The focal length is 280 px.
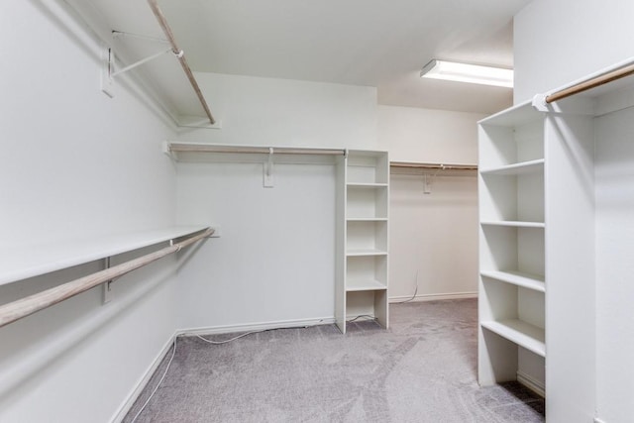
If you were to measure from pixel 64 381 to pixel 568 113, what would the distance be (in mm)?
2703

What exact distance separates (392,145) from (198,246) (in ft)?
8.56

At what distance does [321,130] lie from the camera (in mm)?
2980

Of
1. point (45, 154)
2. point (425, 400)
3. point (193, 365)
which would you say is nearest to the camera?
point (45, 154)

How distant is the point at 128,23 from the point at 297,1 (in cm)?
103

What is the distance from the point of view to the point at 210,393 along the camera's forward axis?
6.07ft

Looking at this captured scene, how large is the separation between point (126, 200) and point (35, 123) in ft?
2.27

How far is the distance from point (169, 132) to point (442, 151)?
3.23 m

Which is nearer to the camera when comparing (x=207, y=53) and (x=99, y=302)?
(x=99, y=302)

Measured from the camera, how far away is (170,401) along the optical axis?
1.76 metres

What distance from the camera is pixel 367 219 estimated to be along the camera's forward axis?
271cm

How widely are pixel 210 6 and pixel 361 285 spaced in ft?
8.54

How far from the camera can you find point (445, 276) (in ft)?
12.4

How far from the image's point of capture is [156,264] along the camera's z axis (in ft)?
6.88

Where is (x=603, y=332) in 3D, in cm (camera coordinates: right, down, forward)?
(154, 65, 151)

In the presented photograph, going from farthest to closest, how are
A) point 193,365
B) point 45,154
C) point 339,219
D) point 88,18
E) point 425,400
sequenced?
point 339,219 > point 193,365 > point 425,400 > point 88,18 > point 45,154

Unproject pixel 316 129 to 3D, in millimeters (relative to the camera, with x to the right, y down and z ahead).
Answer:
(-5, -870, 2971)

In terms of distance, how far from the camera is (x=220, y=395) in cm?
183

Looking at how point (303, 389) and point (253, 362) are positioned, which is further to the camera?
point (253, 362)

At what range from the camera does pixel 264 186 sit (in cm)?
287

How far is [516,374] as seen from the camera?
1995mm

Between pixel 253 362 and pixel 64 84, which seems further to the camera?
pixel 253 362

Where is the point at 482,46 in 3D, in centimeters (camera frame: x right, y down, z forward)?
(138, -137, 233)
